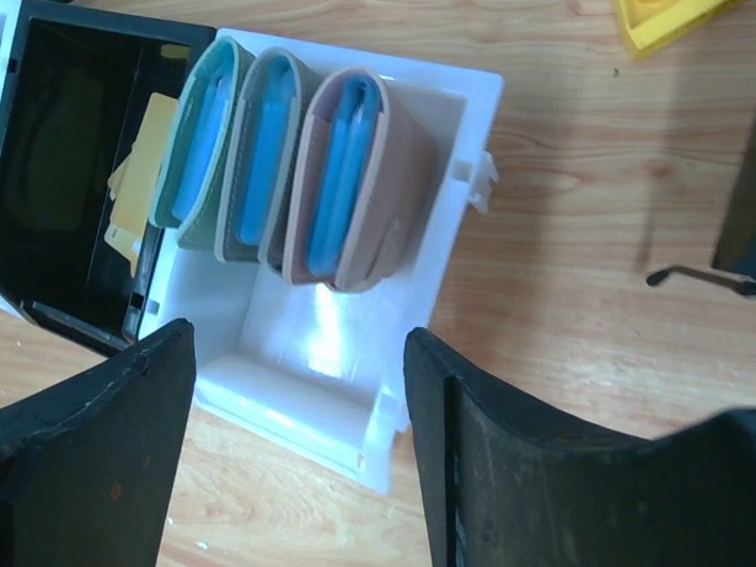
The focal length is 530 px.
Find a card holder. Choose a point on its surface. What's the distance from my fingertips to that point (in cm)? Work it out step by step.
Where the fingertips would meet: at (298, 333), depth ~ 14.9 cm
Card holder: at (283, 81), depth ~ 18.5 cm
Ahead = object depth - fingertip depth = 18.5 - 14.9 = 3.6 cm
Right of the fingertips ~ -0.7 cm
Down from the fingertips ~ -8.4 cm
Total distance = sqrt(ahead**2 + right**2 + down**2) = sqrt(3.6**2 + (-0.7)**2 + (-8.4)**2) = 9.2 cm
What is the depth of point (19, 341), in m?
0.38
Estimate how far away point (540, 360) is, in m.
0.25
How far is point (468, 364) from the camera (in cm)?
11.0
